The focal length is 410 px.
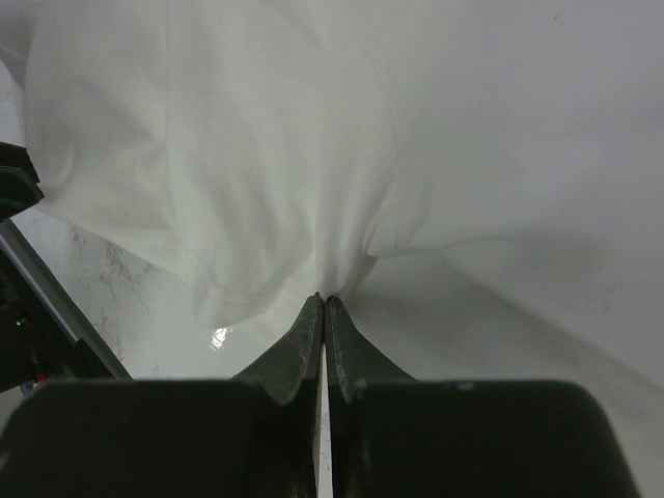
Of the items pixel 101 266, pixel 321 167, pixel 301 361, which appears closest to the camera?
pixel 301 361

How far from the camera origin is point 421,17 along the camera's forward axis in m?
0.11

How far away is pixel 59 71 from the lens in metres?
0.19

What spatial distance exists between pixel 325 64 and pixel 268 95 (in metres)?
0.02

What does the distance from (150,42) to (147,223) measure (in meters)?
0.08

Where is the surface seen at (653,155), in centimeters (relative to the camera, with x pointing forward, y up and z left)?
(9.4, 2.2, -7.6)

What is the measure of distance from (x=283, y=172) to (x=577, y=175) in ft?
0.30

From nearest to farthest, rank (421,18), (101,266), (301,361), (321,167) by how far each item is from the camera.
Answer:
(301,361)
(421,18)
(321,167)
(101,266)

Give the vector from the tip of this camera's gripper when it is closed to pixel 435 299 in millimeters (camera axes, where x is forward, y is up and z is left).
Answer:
(-16, 4, -36)

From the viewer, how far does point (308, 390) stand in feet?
0.23

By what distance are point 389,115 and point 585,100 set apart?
0.164 ft

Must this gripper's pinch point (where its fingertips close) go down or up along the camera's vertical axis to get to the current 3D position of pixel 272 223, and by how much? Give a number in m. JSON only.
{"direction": "up", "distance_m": 0.030}

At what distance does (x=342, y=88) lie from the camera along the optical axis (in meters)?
0.12

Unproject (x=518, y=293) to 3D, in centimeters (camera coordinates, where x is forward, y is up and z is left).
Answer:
(11.8, -1.3, -5.5)

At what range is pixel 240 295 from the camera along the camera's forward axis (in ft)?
0.52

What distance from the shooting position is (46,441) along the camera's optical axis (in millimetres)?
31

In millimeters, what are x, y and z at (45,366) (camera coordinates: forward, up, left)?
(322, -94, 229)

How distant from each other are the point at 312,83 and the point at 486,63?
0.05 meters

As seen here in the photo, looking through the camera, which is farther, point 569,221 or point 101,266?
point 101,266

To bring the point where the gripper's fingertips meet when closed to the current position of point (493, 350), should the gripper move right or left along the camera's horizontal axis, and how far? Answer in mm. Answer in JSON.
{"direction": "right", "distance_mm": 53}

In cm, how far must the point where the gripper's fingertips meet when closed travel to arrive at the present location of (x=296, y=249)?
2.3

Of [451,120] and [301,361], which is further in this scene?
[451,120]

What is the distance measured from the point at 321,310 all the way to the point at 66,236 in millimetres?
236

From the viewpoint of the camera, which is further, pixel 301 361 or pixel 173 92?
pixel 173 92

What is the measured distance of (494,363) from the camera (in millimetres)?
127

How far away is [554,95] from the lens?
0.10 meters

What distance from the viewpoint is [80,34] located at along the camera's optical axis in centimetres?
17.7
